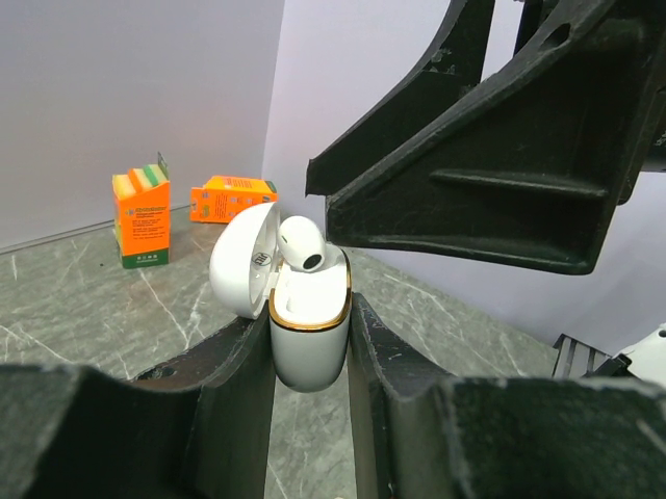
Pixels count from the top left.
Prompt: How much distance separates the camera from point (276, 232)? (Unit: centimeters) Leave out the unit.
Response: 13

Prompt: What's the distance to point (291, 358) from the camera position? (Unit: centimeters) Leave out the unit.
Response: 11

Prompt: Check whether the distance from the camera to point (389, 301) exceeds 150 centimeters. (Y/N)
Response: N.

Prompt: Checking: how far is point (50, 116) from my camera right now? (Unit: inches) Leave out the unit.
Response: 23

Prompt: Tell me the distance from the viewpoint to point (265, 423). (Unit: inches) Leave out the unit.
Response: 4

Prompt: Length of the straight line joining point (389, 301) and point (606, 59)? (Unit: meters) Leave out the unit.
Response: 0.59

